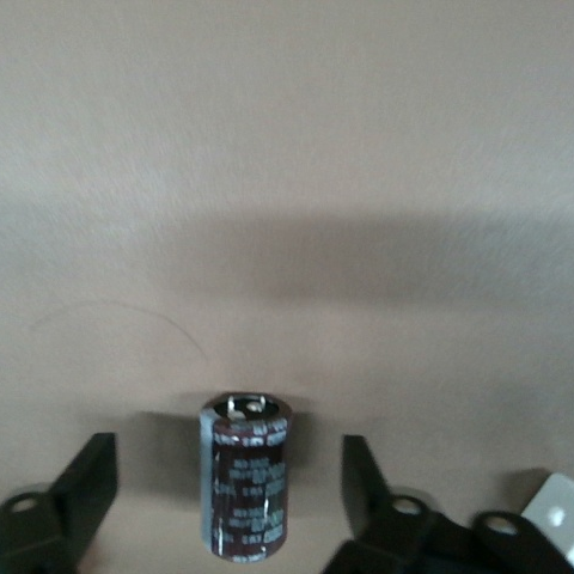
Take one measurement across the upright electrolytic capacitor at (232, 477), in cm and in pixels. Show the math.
Physical size ≈ 2.7 cm
Opposite edges: (200, 477), (286, 477)
Size in the image = 286 − 200 = 86 px
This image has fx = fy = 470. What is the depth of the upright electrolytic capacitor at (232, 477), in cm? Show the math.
Distance from the camera = focal length × physical size ÷ size in the image = 470 × 2.7 ÷ 86 = 14.8 cm
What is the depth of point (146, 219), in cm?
16.0
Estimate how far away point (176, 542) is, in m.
0.177
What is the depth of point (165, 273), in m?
0.162
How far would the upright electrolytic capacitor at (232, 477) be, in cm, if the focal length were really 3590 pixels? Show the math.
Distance from the camera = focal length × physical size ÷ size in the image = 3590 × 2.7 ÷ 86 = 112.7 cm
